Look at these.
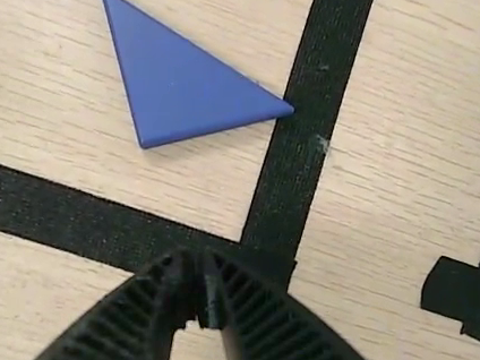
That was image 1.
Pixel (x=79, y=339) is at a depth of 9.8 centimeters.
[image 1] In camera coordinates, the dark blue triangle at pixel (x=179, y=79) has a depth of 15.1 centimeters.
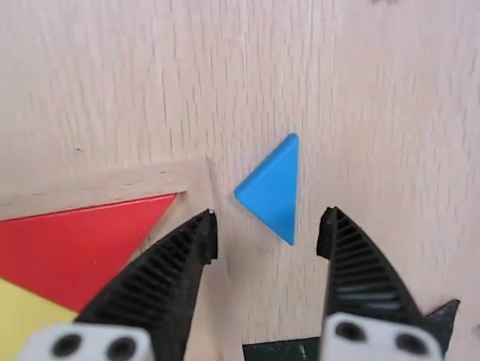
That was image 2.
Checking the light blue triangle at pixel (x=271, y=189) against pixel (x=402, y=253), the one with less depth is the light blue triangle at pixel (x=271, y=189).
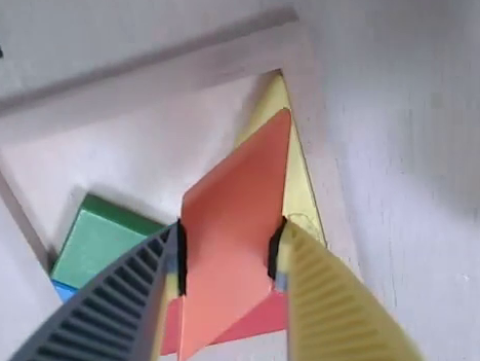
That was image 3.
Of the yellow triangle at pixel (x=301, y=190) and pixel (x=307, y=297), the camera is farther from the yellow triangle at pixel (x=301, y=190).
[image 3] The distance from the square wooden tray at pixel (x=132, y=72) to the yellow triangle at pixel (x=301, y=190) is 6.9 centimeters.
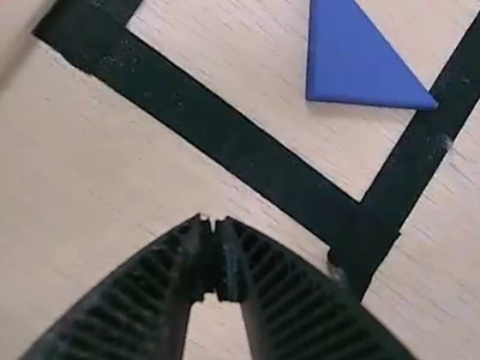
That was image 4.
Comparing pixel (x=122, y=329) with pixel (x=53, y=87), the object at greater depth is pixel (x=53, y=87).
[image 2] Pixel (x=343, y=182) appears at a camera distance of 15.6 centimeters.
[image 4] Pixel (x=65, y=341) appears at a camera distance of 9.3 centimeters.
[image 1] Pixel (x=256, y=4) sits 16.4 centimeters from the camera.
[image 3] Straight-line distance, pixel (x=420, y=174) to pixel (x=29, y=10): 14.1 centimeters.
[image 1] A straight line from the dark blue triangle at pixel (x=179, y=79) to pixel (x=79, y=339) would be 8.1 centimeters long.
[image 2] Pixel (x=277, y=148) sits 14.4 centimeters from the camera.
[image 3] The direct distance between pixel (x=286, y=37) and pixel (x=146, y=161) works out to 6.4 centimeters.
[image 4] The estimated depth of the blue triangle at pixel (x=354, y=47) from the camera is 18.5 centimeters.
